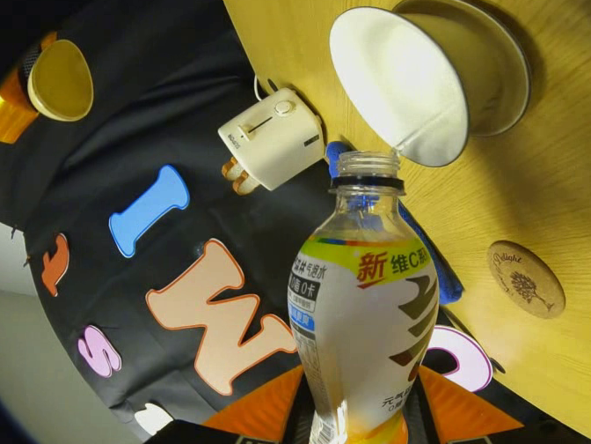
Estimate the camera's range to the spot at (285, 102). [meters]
approximately 0.44 m

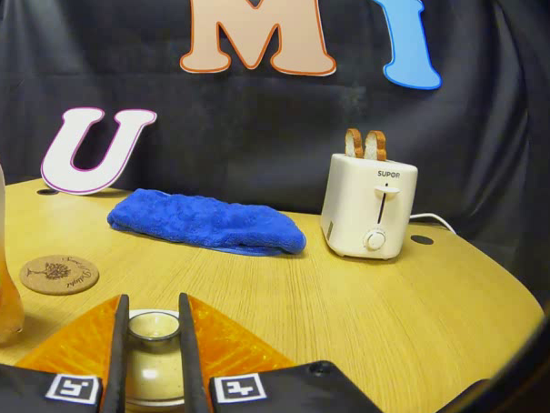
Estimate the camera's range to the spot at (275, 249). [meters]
approximately 0.46 m

